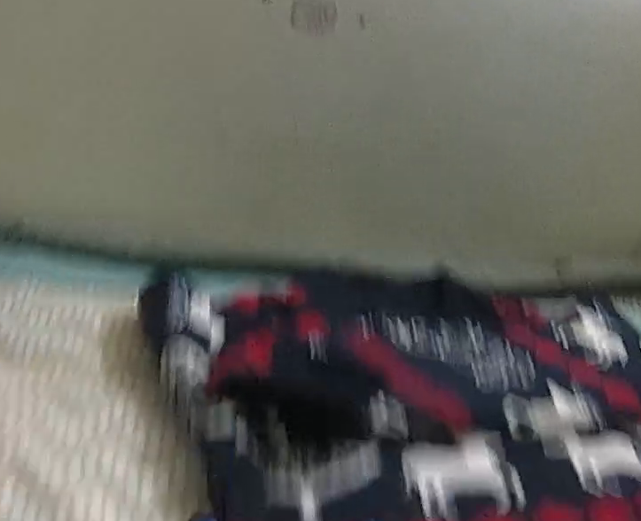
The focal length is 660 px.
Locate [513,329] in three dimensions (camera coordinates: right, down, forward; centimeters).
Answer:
(13.8, 4.6, 45.7)

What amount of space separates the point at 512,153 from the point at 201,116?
27.1 centimetres

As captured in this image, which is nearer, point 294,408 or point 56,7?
point 294,408

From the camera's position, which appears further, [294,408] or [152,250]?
[152,250]

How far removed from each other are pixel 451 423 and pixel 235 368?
0.371 ft

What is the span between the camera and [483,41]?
0.53 m

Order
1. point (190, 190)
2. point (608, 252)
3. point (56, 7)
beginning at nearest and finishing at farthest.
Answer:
1. point (56, 7)
2. point (190, 190)
3. point (608, 252)

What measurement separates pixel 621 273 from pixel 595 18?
0.816 feet

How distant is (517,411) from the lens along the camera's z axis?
35.0 cm

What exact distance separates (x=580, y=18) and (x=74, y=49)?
42.4 cm

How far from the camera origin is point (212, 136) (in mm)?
517

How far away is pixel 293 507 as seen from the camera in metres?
0.25

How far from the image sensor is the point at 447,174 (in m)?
0.57

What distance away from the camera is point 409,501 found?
270 mm

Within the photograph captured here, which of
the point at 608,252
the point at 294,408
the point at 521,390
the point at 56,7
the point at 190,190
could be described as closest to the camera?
the point at 294,408

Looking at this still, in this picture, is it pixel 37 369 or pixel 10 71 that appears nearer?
pixel 37 369

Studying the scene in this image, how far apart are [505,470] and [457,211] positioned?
0.32m

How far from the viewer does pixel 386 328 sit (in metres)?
0.42

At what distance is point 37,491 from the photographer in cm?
25.9

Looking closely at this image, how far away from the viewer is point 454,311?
50.1cm

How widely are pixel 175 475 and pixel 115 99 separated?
0.32 metres

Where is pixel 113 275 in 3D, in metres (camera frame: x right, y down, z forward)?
(-0.153, 0.008, 0.478)

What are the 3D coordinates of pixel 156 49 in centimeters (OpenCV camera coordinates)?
(-12.3, -16.6, 48.3)
